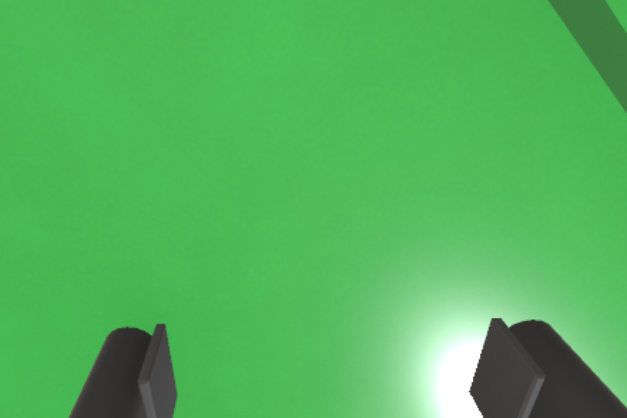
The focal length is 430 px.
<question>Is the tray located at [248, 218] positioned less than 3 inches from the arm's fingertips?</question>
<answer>yes</answer>
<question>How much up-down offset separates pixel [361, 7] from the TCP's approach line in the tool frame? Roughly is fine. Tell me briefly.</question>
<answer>3 inches up.</answer>
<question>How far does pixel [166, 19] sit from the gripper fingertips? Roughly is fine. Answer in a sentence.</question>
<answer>I'd put it at 3 inches.</answer>
